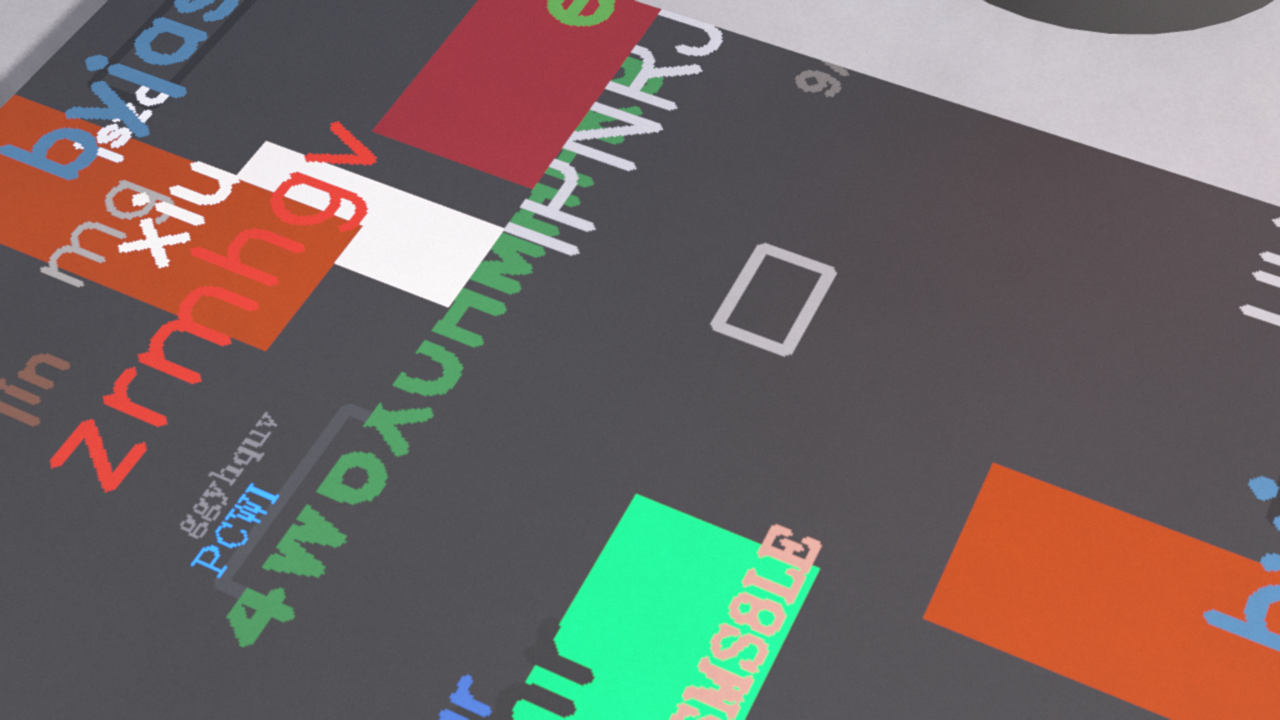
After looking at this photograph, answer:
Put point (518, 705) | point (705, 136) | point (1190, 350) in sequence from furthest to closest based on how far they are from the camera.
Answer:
point (705, 136) > point (1190, 350) > point (518, 705)

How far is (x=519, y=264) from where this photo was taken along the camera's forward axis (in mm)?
244

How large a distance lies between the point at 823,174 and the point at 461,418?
6.4cm

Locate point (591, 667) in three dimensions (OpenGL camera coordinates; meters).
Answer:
(-0.006, -0.035, -0.207)

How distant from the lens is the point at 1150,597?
0.211m

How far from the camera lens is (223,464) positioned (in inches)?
8.85

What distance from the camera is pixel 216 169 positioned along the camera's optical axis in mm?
256

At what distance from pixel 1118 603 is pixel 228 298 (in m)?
0.121

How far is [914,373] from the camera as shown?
23.2cm

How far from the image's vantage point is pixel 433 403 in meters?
0.230

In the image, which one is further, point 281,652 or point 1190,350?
point 1190,350

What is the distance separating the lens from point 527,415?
229mm

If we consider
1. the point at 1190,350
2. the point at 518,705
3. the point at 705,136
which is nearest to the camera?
the point at 518,705

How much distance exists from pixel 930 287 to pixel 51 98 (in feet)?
0.430

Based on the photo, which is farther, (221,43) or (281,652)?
(221,43)

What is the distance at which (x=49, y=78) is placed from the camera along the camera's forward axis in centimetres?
26.8

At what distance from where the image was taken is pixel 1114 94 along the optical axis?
27.7cm

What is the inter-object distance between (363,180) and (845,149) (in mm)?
68

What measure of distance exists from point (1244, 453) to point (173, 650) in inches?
5.19

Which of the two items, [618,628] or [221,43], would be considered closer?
[618,628]

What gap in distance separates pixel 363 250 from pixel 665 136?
1.83 inches

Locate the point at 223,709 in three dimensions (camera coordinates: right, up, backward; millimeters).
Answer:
(-47, -40, -204)

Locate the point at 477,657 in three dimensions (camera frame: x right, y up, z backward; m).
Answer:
(-0.019, -0.034, -0.208)
